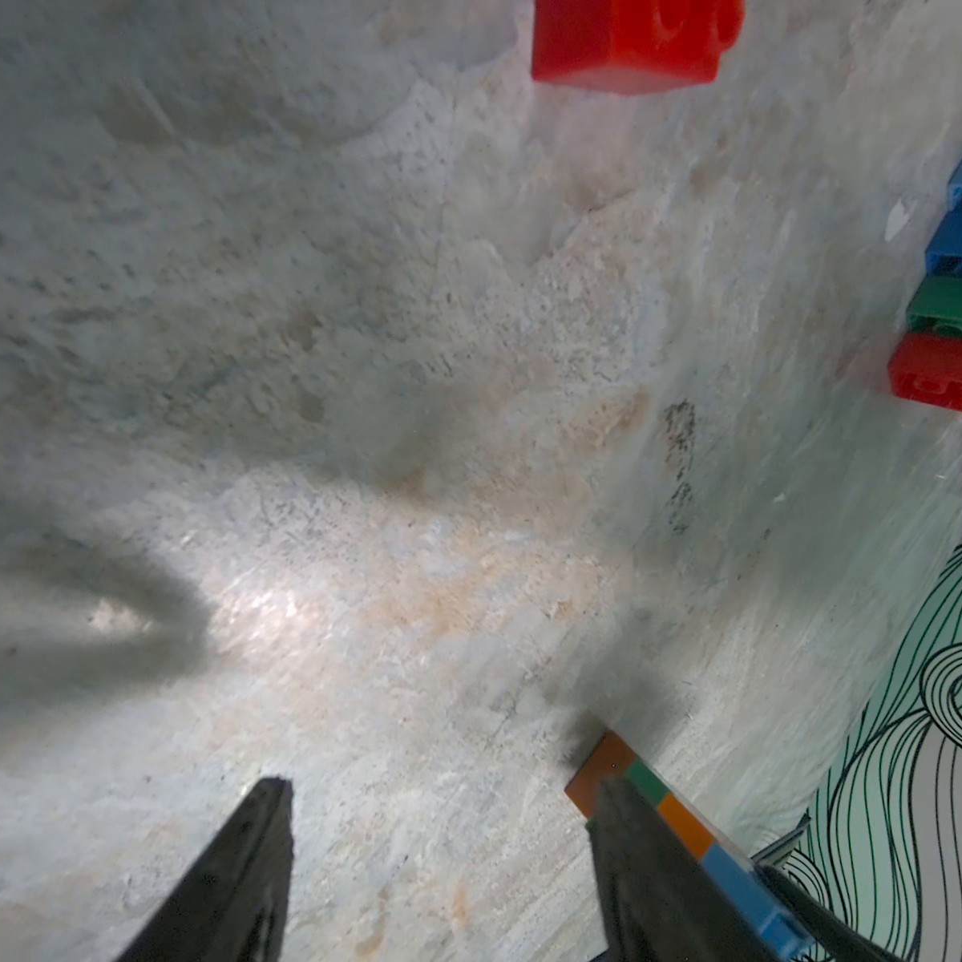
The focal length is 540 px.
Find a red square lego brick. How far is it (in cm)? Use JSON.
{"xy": [604, 45], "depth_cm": 8.9}
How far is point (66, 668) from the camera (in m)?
0.092
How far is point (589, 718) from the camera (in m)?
0.215
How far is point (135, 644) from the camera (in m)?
0.097
